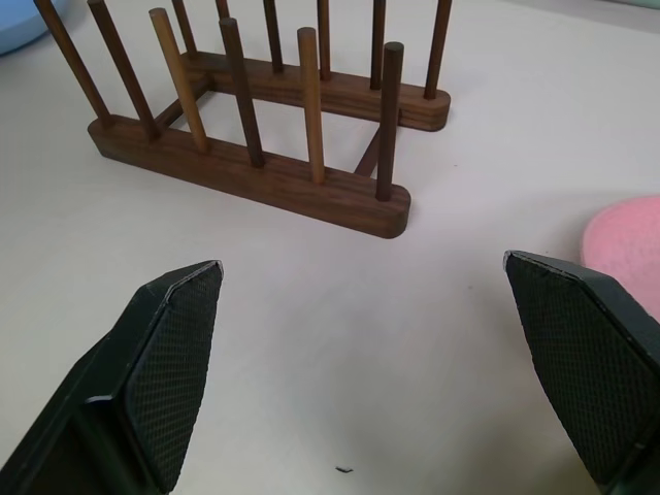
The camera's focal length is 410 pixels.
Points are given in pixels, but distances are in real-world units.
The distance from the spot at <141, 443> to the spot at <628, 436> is 7.5 cm.
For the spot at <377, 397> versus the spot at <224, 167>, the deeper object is the spot at <224, 167>.
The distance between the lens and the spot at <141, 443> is 6.1 cm.
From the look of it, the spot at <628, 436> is 6.2 cm from the camera.
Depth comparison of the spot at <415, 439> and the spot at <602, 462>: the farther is the spot at <415, 439>.
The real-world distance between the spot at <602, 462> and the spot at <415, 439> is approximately 9.3 cm.
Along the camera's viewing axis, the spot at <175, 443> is 7.2 cm out.
